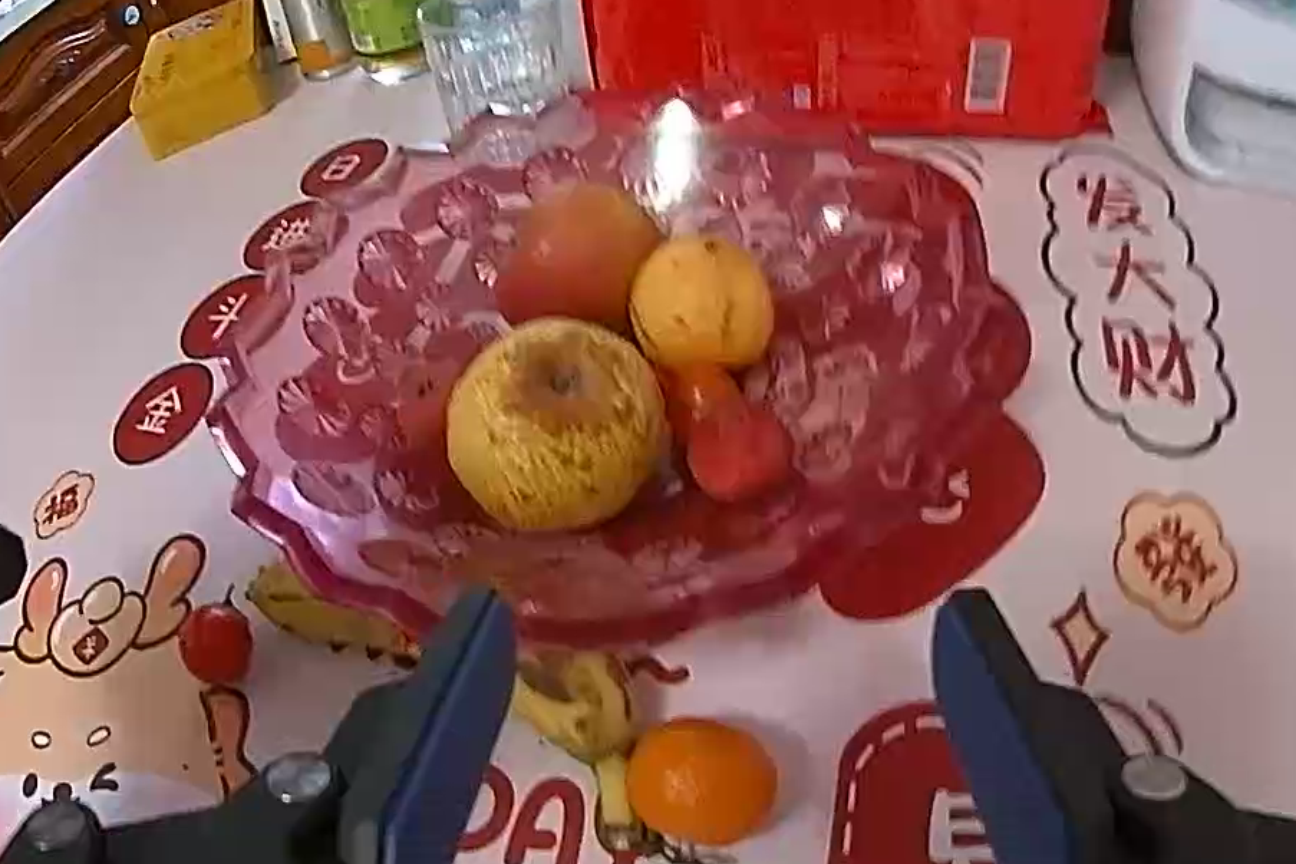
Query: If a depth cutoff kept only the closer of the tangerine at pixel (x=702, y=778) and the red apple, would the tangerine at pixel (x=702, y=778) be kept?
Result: yes
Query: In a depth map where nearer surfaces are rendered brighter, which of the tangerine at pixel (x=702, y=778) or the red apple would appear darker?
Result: the red apple
